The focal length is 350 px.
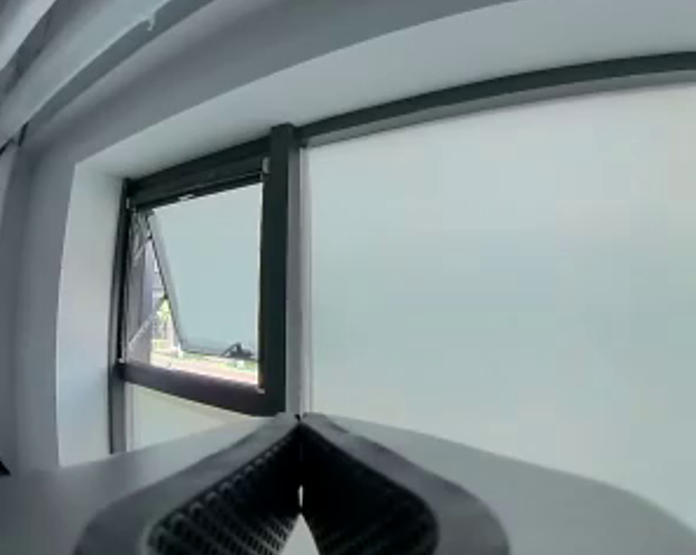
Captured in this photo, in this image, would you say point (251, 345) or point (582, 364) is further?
point (251, 345)

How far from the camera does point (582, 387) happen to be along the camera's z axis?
77.7 cm

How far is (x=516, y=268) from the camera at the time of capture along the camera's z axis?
2.775ft

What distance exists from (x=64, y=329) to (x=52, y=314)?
0.087 meters

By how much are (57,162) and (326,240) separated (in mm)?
1322

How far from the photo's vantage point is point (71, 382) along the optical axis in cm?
115.6

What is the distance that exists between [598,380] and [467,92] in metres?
0.776

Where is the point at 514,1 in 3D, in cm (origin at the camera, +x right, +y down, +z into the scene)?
(34.0, -51.7, 54.4)

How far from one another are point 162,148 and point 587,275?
53.22 inches

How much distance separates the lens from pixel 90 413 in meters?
1.222

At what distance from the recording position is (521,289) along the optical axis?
840mm

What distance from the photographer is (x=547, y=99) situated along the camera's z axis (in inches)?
31.69

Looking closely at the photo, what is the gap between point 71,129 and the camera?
3.923 ft

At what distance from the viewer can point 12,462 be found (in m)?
1.360

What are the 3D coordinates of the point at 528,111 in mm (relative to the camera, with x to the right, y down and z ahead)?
(482, -419, 830)

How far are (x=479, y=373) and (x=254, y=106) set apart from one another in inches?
36.63

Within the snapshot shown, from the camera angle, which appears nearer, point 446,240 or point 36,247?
point 446,240

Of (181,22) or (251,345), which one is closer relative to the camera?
(181,22)

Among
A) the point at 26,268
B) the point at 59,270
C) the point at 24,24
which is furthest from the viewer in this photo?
the point at 26,268

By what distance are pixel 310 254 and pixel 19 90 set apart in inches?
49.50

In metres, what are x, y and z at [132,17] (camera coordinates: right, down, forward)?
(-0.549, -0.673, 0.671)

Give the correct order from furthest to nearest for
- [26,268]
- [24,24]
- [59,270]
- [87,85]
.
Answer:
[26,268] → [59,270] → [87,85] → [24,24]

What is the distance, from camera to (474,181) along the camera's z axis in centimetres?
88.6
